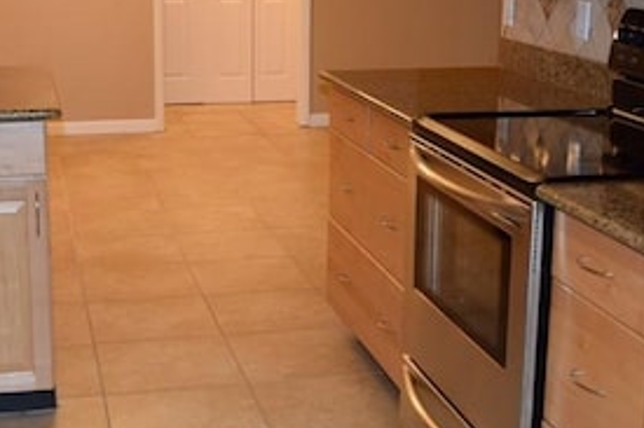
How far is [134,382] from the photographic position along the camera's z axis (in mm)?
3726

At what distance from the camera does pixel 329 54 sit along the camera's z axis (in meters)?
7.96

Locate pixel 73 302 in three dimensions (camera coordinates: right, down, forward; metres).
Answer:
(-0.93, 0.33, 4.47)

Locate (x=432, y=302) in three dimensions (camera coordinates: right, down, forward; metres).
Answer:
(0.28, 0.22, 3.03)

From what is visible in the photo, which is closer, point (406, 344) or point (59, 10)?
point (406, 344)

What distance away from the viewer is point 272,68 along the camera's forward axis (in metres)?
8.73

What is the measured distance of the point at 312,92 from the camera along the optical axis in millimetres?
7960

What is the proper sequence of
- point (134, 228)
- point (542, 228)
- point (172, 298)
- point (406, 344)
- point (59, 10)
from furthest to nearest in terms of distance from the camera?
point (59, 10) → point (134, 228) → point (172, 298) → point (406, 344) → point (542, 228)

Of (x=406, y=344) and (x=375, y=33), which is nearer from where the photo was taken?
(x=406, y=344)

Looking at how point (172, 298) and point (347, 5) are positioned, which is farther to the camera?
point (347, 5)

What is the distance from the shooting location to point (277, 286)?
469 centimetres

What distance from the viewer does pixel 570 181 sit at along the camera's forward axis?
7.84 ft

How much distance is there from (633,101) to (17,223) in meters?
1.67

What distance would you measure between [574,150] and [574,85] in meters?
0.95

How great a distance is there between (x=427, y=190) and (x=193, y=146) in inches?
176

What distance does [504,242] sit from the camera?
2545mm

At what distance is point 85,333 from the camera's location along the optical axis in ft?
13.6

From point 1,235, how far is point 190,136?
4353mm

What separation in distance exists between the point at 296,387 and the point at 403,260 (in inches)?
25.2

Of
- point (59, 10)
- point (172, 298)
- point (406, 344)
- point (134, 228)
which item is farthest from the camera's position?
point (59, 10)

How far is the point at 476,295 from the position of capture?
2.74 meters

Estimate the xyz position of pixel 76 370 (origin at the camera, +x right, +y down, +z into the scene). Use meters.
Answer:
(-0.79, 0.50, 3.81)

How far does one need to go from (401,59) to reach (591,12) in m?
4.63
